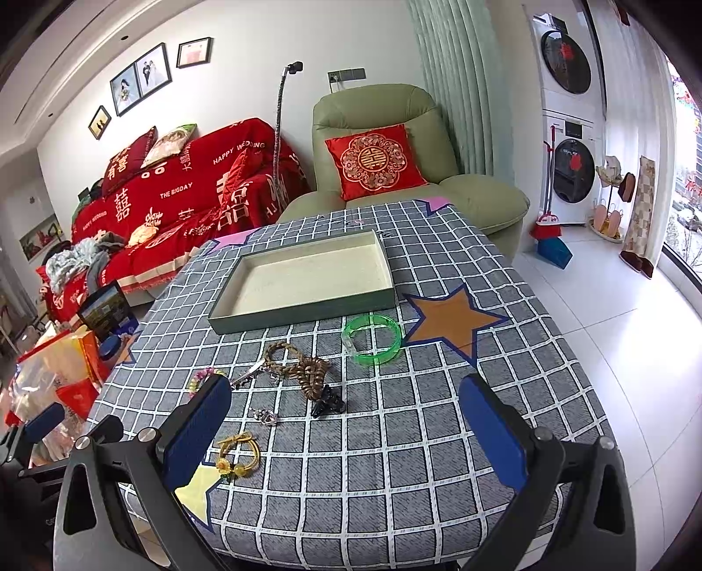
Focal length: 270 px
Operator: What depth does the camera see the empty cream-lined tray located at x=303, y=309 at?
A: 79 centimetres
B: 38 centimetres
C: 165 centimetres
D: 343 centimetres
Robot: B: 38 centimetres
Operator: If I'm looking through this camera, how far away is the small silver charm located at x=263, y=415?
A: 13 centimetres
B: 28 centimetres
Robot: B: 28 centimetres
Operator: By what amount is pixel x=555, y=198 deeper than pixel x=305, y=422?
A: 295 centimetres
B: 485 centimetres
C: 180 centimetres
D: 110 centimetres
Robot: D: 110 centimetres
